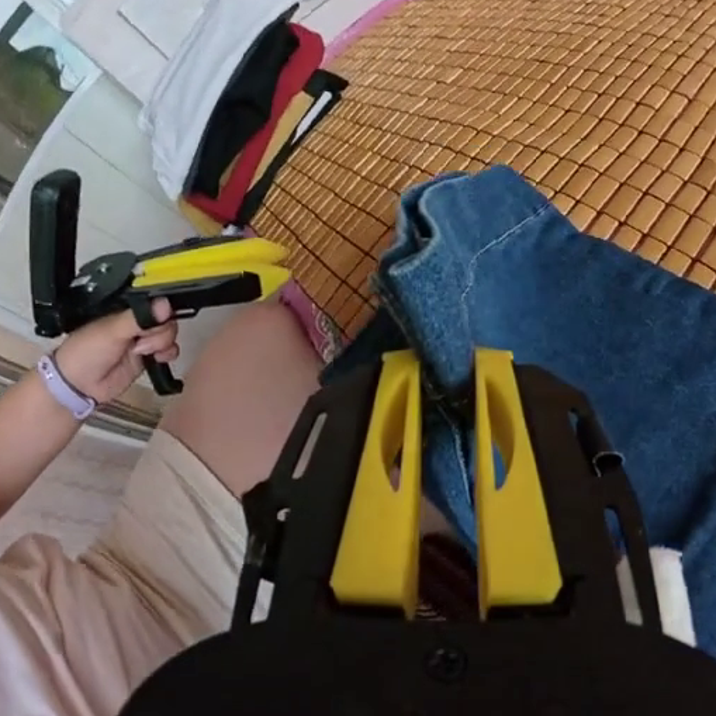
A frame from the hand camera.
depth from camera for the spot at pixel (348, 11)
Roughly 77.0 cm.
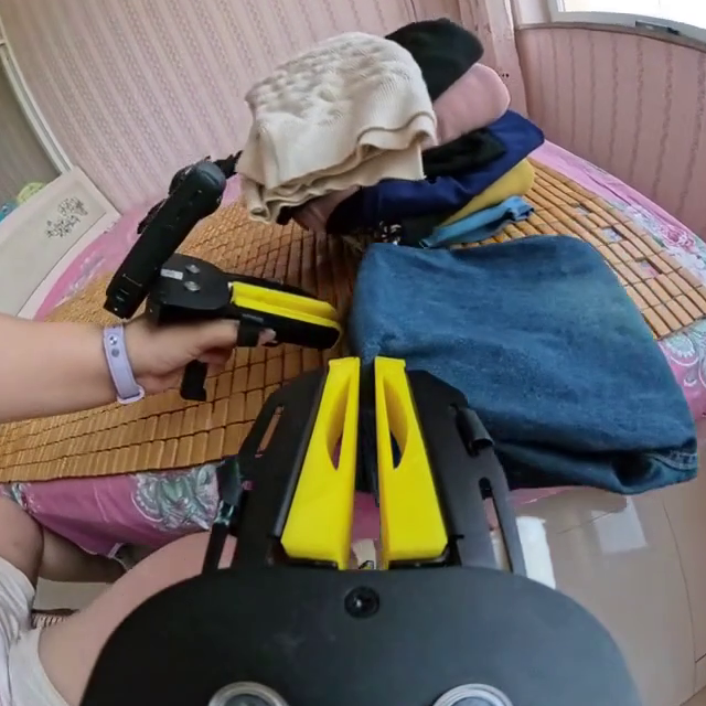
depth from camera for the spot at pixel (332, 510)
Roughly 6.5 cm.
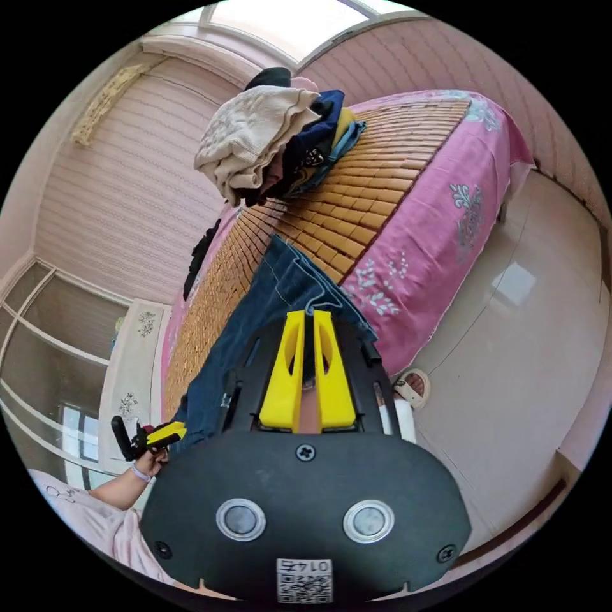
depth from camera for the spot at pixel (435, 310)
Roughly 27.2 cm.
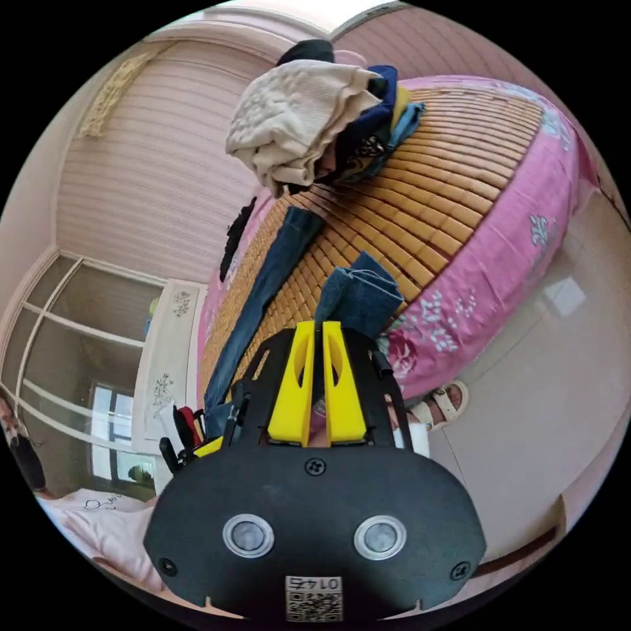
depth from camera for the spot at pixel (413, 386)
Roughly 23.1 cm.
